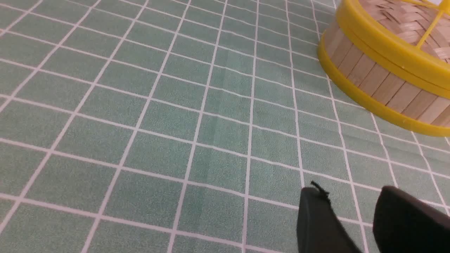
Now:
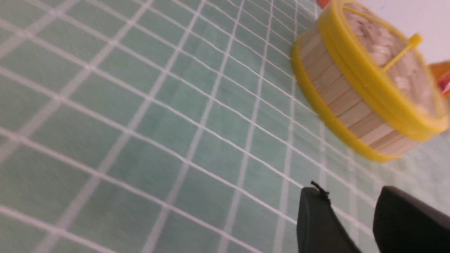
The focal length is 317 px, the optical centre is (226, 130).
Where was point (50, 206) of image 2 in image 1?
out of view
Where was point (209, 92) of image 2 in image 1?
[247, 120]
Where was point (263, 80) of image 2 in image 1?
[296, 91]
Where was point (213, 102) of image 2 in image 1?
[253, 128]
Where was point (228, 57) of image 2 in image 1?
[256, 78]
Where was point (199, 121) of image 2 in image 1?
[245, 151]
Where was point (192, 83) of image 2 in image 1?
[229, 116]
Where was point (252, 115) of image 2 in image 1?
[295, 130]
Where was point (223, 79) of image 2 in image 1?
[256, 102]
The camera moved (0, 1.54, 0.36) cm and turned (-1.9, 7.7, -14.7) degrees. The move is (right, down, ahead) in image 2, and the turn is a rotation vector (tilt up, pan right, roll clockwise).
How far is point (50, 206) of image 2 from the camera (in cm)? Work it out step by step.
In image 1: out of view, so can't triangulate
Depth ≈ 15.8 cm
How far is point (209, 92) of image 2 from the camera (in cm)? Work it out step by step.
In image 1: (247, 120)
Lens distortion: small
Corrected for the turn = (247, 120) rotated by (1.9, -7.7, 14.7) degrees = (208, 110)
Shift in y = 110 - 92 = 18 px
Pixels from centre = 110 - 130 = -20 px
Depth = (focal length × move down - pixels from centre × move ahead) / shift = (317 × 1.54 - (-20) × 0.36) / 18 = (488.18 - (-7.2)) / 18 = 495.38 / 18 = 27.5 cm
